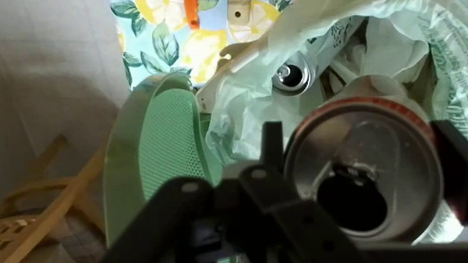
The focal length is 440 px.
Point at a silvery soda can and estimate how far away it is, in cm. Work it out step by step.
Position in the image: (362, 167)
Edge pixels: (320, 106), (429, 230)
Apparent size = √((429 − 320)² + (230 − 106)²) = 165 px
Physical size ≈ 5.5 cm
Distance from the camera = focal length × physical size / apparent size = 440 × 5.5 / 165 = 14.7 cm
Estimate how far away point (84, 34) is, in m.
1.538
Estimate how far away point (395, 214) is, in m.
0.151
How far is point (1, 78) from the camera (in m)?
1.684
